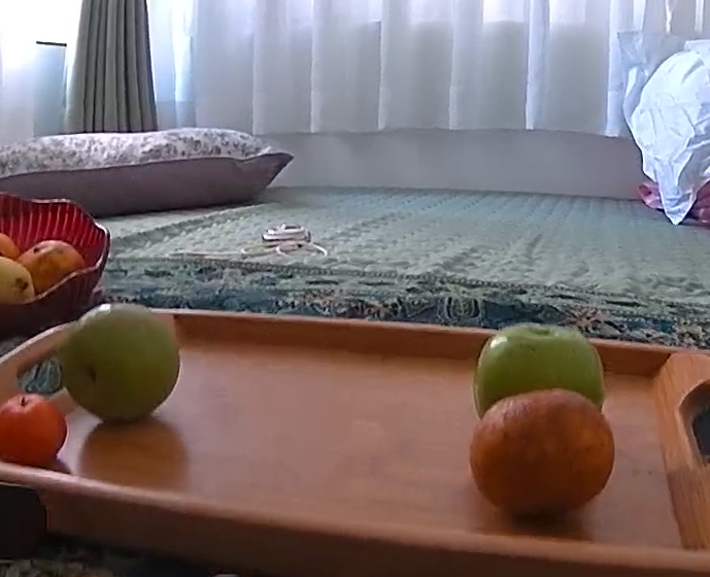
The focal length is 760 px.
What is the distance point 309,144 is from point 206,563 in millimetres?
1662

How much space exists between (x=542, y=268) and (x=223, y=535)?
65.4cm

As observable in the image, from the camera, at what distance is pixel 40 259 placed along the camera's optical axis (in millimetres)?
616

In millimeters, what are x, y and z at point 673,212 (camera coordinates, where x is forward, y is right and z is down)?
(1326, 575, -151)

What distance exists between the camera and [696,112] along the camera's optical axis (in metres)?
1.299

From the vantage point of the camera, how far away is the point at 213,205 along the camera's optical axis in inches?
58.80

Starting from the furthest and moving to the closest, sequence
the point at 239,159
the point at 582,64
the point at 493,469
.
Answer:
the point at 582,64 > the point at 239,159 > the point at 493,469

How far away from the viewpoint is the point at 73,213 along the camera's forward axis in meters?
0.705

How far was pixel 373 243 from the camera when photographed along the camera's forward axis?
97.8cm

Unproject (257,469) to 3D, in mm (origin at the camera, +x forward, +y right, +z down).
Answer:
(314, -42, 74)

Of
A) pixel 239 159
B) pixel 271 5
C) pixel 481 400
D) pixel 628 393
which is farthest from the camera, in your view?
pixel 271 5

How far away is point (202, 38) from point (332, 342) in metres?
1.595

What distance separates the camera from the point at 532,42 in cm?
164.4

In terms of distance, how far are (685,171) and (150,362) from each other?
1.194 metres

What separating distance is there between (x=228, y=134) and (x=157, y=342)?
1209mm

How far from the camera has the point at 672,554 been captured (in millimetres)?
203

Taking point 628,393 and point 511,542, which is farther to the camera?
point 628,393

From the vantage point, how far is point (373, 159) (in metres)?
1.812

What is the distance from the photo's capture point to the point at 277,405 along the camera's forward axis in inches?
15.12

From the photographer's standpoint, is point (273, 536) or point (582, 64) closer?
point (273, 536)

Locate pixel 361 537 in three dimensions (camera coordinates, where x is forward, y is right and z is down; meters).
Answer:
(0.225, 0.001, 0.075)

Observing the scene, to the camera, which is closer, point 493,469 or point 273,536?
point 273,536

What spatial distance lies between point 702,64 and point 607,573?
1.380 metres
